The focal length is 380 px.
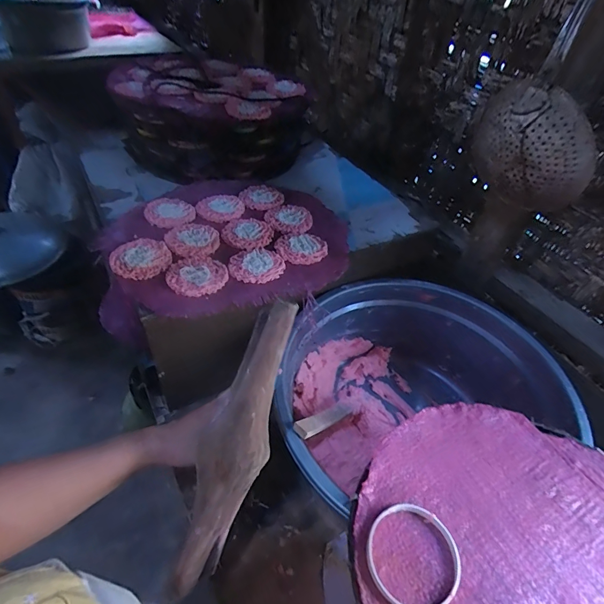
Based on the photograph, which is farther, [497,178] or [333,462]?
[497,178]

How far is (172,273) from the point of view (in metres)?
0.525

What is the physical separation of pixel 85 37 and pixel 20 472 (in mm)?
1759

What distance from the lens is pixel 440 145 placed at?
0.865m

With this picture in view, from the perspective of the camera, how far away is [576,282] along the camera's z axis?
713 millimetres

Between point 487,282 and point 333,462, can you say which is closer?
point 333,462

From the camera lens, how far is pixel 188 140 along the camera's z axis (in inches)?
26.49

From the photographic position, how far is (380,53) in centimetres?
89.2

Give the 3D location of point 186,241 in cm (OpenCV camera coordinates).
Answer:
(-17.3, -9.1, 57.4)

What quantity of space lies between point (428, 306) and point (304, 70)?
92.2 cm

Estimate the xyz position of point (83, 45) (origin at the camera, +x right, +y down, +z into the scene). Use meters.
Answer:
(-0.894, -1.052, 1.566)

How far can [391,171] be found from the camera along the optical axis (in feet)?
3.354

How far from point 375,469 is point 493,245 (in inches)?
17.65

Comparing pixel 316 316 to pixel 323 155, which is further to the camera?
pixel 323 155

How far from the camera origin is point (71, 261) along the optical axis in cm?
126.1

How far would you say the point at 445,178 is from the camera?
0.885 metres

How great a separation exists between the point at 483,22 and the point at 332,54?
459mm

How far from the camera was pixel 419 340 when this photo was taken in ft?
2.397

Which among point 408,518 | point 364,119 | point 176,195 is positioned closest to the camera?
point 408,518

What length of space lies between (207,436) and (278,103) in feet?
2.034

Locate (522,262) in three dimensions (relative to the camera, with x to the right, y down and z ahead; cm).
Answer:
(45.6, -8.2, 78.9)

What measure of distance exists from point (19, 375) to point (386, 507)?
1.654m

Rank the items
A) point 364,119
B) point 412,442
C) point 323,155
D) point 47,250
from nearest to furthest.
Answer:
point 412,442
point 323,155
point 364,119
point 47,250
